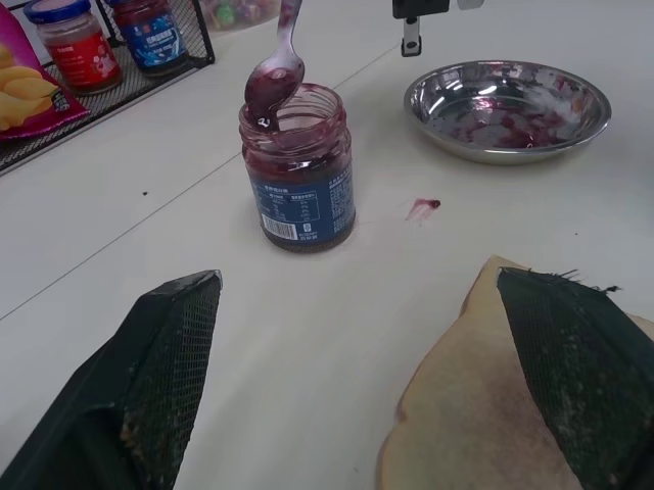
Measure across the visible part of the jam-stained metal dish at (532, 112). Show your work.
Actual size ≈ 13.6 cm
Edges: (408, 112), (611, 112)
Size in the image = 611 - 408 = 203 px
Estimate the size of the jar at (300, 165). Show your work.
Actual size ≈ 8.3 cm
Edges: (288, 103), (317, 250)
Size in the image = sqrt((317 - 288)^2 + (250 - 103)^2) = 150 px
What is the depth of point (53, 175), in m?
0.333
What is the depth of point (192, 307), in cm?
8.2
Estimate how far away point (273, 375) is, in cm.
19.0
